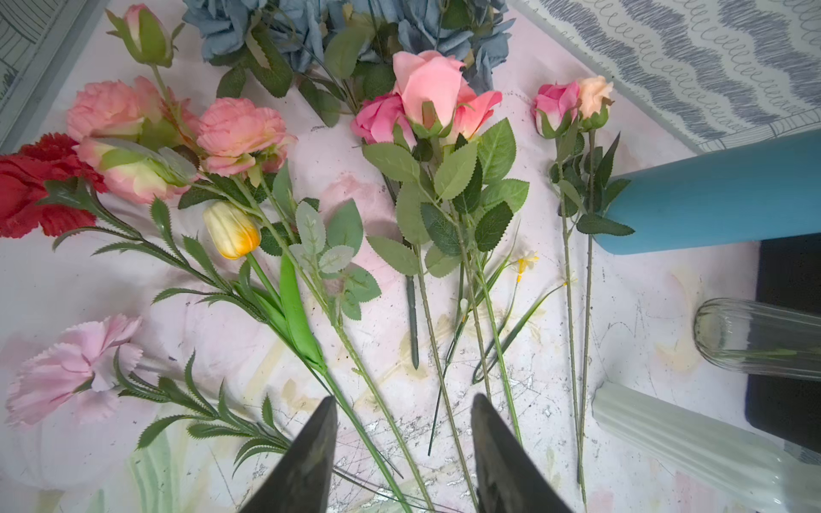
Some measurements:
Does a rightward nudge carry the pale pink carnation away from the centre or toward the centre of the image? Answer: Toward the centre.
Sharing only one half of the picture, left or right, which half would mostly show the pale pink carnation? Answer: Left.
